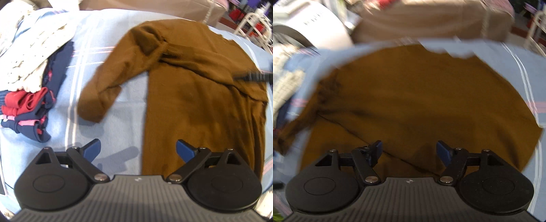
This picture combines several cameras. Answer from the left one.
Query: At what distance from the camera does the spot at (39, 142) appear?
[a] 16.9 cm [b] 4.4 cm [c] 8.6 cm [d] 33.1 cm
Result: [a] 16.9 cm
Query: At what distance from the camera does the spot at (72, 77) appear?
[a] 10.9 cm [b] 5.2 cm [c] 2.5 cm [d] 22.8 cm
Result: [d] 22.8 cm
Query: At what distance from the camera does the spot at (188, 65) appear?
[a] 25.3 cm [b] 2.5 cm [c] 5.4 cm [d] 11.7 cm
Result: [a] 25.3 cm
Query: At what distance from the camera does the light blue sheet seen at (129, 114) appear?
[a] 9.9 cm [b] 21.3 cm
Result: [b] 21.3 cm
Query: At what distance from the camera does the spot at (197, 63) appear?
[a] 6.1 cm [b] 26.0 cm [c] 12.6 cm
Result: [b] 26.0 cm
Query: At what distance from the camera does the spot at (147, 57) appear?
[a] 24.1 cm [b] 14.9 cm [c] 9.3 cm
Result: [a] 24.1 cm
